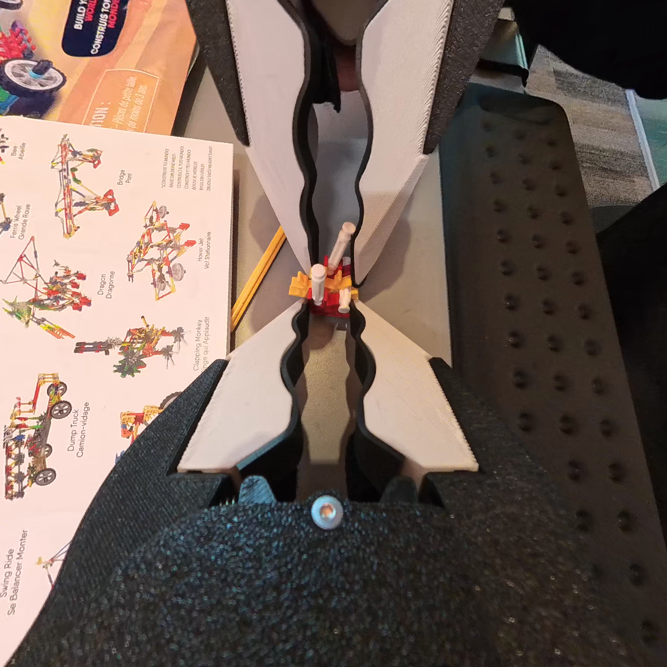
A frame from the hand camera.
**Question:** Distance between the spot at pixel (212, 246) and the grey table at (400, 288) please
**Answer:** 4.3 in

**Question:** Determine whether the grey table at (400, 288) is located at a distance greater than 4 in from the camera. (yes/no)
**Answer:** yes

**Question:** depth from camera for the glossy instruction sheet at (108, 270)
**Answer:** 5.3 in

